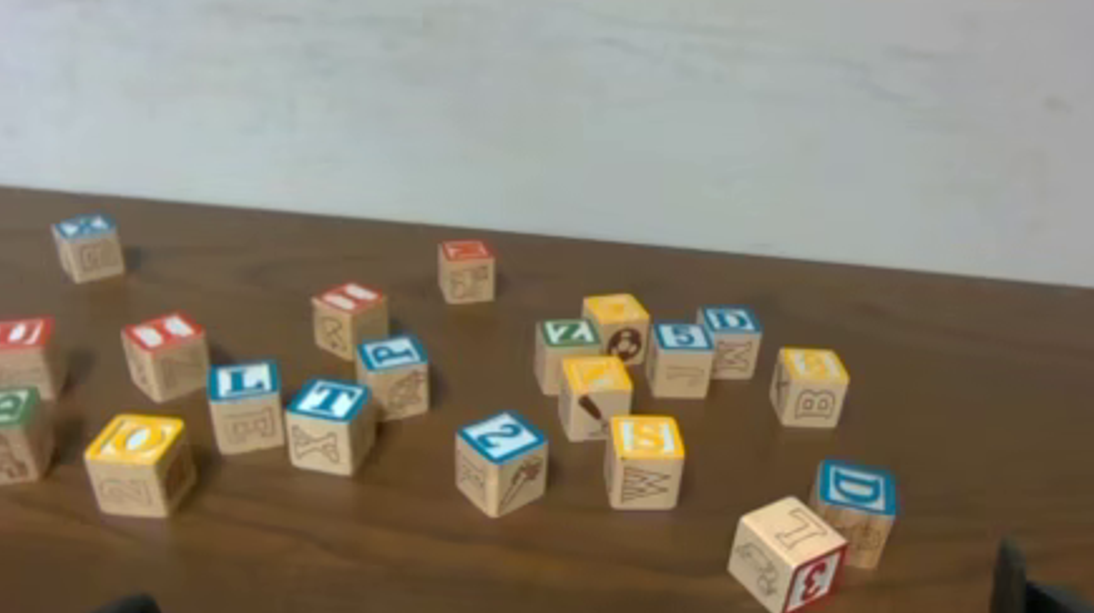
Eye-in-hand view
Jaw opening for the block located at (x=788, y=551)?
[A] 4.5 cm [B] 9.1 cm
[A] 4.5 cm
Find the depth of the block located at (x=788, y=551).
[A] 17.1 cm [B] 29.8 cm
[B] 29.8 cm
